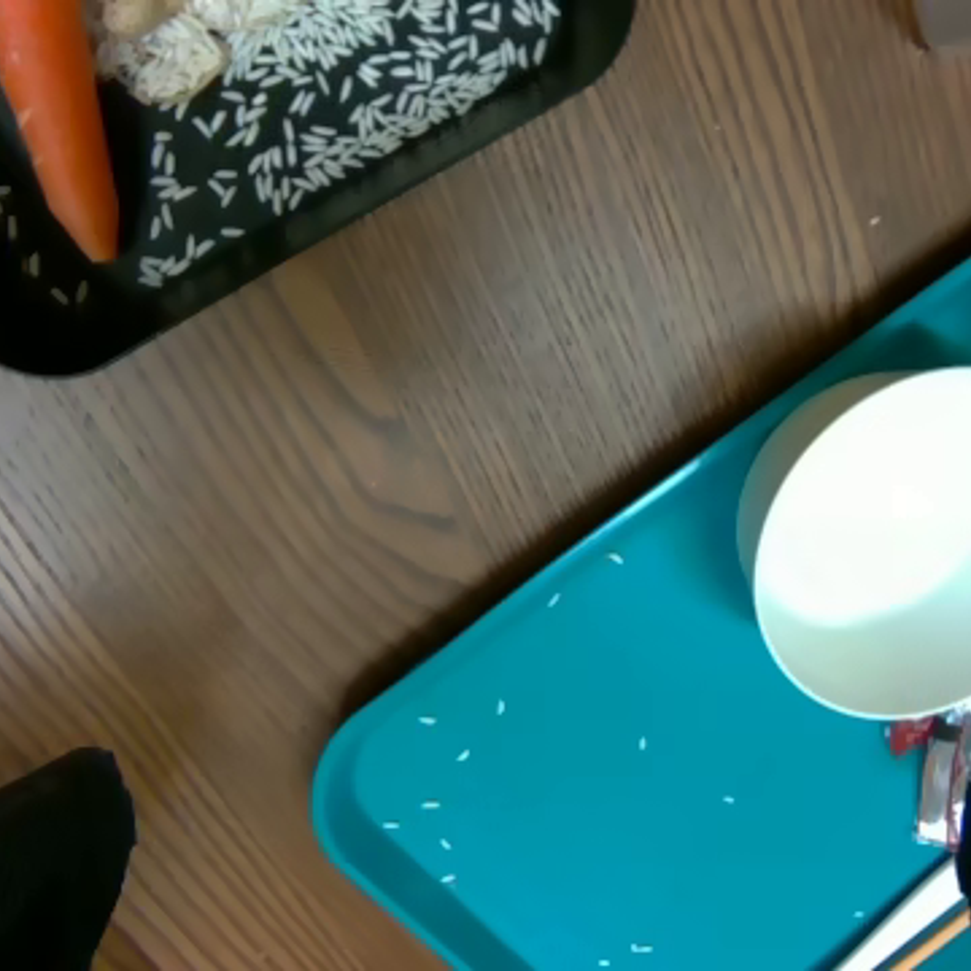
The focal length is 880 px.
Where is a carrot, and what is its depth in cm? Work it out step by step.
Pixel: (68, 103)
Endpoints: (23, 136), (97, 112)
Size in pixels = √((97 - 23)² + (136 - 112)²) = 78 px
Real size ≈ 1.8 cm
Depth = focal length × real size / size in pixels = 880 × 1.8 / 78 = 20.3 cm
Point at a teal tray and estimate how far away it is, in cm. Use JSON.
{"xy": [594, 767], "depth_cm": 33.1}
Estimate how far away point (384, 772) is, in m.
0.32
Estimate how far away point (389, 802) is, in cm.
32.0
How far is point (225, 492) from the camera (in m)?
0.27
